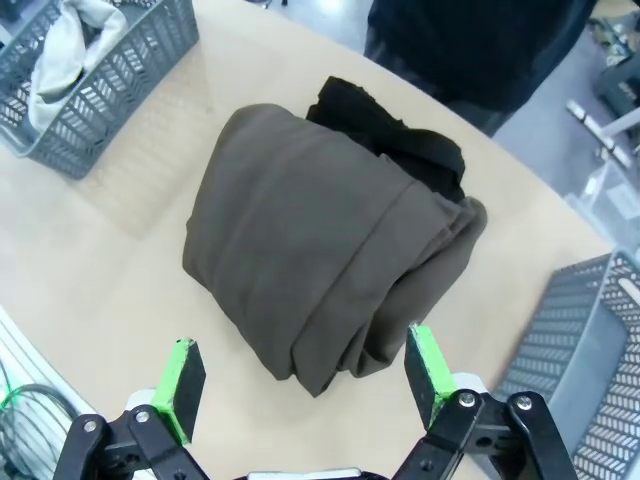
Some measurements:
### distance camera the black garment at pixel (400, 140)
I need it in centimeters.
34

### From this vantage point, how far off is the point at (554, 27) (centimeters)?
34

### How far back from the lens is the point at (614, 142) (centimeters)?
144

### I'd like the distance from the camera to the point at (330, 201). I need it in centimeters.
26

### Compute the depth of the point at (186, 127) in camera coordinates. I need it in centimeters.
44

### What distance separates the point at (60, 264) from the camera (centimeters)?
40

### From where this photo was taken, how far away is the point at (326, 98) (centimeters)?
36

